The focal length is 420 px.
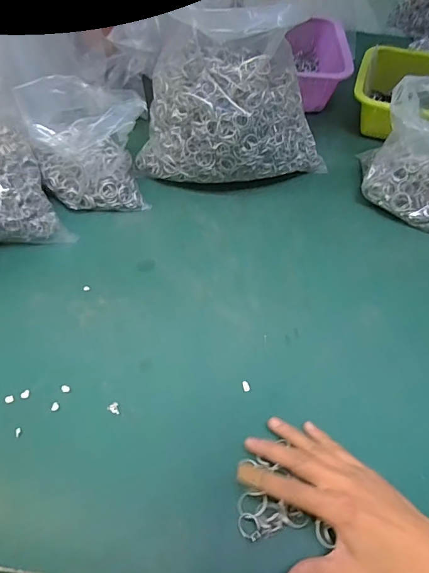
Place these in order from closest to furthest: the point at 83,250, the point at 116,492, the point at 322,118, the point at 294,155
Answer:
the point at 116,492 → the point at 83,250 → the point at 294,155 → the point at 322,118

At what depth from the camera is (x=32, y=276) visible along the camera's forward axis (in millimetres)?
484

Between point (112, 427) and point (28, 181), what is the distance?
1.027 feet

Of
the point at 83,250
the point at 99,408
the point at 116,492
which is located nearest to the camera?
the point at 116,492

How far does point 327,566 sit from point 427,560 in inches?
2.67

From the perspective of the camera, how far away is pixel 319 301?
474 millimetres

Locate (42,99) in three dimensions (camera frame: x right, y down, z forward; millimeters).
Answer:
(-230, -251, 556)

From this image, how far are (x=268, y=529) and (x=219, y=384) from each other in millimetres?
132

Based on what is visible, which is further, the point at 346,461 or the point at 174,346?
the point at 174,346

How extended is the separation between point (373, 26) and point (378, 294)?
738 mm

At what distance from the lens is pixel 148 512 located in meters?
0.348

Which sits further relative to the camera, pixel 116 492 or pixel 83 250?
pixel 83 250

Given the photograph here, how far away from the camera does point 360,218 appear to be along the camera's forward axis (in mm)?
557

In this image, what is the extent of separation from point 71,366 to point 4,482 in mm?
113

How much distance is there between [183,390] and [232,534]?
0.130 m

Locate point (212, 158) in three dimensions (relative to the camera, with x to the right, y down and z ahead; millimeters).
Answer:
(-2, -160, 521)

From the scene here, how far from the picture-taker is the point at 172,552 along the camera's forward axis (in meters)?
0.330

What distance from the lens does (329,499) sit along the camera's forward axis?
30.6 cm

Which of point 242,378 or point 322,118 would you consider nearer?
point 242,378

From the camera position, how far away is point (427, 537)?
296mm

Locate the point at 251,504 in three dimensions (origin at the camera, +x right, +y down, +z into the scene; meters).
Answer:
(0.030, 0.179, 0.342)

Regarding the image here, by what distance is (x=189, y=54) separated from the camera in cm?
51.3

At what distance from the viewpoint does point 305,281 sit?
1.608ft
